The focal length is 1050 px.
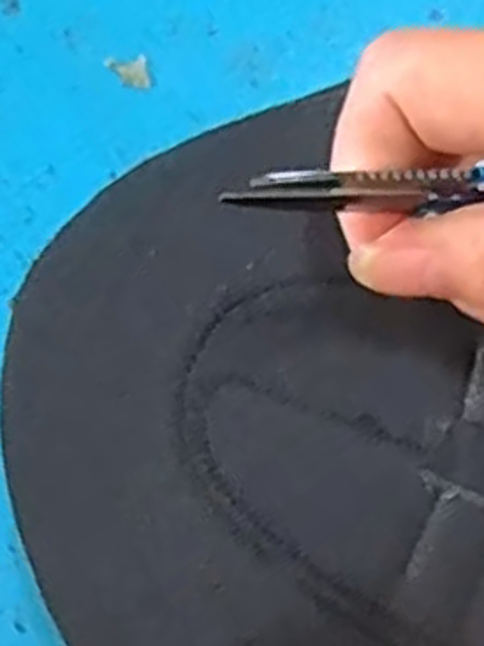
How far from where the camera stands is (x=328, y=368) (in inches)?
8.38

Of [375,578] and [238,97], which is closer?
[375,578]

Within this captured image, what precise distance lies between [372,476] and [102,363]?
0.06m

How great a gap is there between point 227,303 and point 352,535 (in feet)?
0.17

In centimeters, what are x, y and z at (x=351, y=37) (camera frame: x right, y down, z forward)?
(2.8, -7.3, 27.1)

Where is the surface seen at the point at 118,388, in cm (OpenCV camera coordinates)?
(-2.4, 1.3, 21.1)

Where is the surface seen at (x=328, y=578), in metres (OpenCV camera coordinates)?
(0.017, 0.050, 0.203)

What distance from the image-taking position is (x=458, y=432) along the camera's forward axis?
0.688ft

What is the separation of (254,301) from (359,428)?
0.110ft

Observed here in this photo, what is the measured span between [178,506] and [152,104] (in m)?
0.11

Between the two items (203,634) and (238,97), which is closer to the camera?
(203,634)

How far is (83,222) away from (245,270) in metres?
0.03

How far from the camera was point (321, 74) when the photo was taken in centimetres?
27.0

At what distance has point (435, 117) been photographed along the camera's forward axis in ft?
0.57

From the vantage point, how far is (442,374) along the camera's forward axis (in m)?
0.21

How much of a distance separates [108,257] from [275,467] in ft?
0.18

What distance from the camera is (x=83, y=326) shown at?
21.3 centimetres

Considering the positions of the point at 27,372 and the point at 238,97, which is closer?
the point at 27,372

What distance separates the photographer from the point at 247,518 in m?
0.21

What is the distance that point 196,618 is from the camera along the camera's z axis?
0.658ft

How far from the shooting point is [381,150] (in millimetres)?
182
